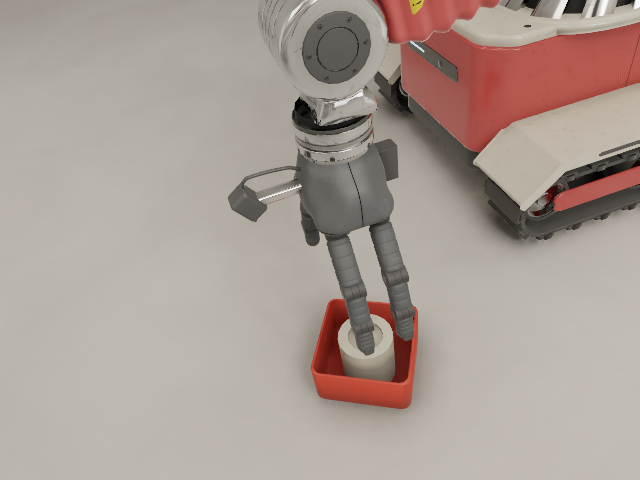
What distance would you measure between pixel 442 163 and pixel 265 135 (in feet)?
1.108

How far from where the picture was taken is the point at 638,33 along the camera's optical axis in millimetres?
615

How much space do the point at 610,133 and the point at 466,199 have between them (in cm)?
20.5

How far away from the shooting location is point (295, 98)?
3.439 ft

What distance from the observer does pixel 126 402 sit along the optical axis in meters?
0.573

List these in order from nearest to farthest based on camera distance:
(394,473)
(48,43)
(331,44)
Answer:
(331,44)
(394,473)
(48,43)

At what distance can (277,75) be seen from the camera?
114.0 centimetres

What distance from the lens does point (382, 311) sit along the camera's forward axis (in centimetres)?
57.0

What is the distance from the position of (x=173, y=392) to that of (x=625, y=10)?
663 millimetres

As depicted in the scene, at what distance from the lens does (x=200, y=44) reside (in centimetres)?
134.5

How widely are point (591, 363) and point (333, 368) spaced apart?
269 mm

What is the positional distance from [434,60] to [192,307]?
46.5 cm

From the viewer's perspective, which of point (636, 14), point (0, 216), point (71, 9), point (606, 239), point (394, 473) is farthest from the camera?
point (71, 9)

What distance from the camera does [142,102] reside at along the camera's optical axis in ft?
3.728

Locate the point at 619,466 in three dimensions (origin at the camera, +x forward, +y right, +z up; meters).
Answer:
(0.453, 0.266, -0.201)

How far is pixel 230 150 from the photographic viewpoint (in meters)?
0.935

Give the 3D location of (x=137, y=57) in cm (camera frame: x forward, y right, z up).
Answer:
(134.0, -47.9, 47.9)

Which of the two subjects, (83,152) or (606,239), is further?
(83,152)

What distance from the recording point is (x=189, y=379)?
0.583 meters

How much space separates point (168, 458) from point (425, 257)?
38.5 cm

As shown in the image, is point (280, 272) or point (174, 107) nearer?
point (280, 272)

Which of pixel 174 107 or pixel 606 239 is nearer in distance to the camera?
pixel 606 239

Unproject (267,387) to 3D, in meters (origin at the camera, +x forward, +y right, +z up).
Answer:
(0.562, -0.058, -0.162)
